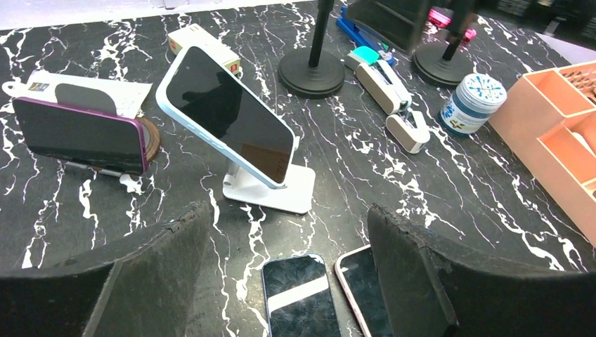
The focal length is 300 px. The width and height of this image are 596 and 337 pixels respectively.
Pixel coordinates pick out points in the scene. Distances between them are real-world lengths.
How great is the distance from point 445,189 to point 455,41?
27.4 centimetres

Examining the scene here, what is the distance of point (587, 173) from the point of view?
1.332 ft

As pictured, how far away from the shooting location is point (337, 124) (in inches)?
18.17

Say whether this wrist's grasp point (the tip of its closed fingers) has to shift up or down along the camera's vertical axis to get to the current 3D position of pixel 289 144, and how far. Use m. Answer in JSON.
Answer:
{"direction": "up", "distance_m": 0.047}

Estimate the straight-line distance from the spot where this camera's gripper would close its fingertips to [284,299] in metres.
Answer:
0.204

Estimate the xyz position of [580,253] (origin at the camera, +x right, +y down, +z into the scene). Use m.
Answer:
(0.374, 0.107, 0.389)

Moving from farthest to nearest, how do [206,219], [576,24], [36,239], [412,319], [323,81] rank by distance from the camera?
[323,81]
[36,239]
[576,24]
[206,219]
[412,319]

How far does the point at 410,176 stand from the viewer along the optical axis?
42.6 centimetres

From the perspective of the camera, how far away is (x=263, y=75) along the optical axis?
1.646 feet

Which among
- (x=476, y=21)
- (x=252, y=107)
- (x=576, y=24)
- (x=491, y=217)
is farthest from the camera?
(x=476, y=21)

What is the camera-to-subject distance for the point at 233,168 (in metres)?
0.370

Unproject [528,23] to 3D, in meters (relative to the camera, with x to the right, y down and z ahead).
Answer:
(0.175, -0.109, 0.222)

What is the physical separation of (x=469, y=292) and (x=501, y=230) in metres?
0.410

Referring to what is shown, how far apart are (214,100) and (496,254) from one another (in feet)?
1.250

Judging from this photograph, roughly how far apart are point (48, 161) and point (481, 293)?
0.471 metres

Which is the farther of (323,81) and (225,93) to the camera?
(323,81)

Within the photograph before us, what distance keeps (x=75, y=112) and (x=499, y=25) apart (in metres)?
0.815

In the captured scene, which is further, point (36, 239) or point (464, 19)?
point (36, 239)

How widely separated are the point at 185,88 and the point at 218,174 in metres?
0.164

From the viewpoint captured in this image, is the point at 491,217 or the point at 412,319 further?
the point at 491,217

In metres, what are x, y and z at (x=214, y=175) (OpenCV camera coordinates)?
(-0.101, 0.006, 0.393)

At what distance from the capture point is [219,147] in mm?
268

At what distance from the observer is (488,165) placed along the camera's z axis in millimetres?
451

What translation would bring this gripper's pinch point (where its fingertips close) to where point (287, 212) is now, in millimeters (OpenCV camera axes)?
(-3, 33, 227)

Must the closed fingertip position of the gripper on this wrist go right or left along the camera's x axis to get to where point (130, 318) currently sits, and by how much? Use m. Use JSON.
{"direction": "left", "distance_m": 0.039}

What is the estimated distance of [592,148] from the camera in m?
0.421

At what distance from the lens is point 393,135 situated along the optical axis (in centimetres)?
46.2
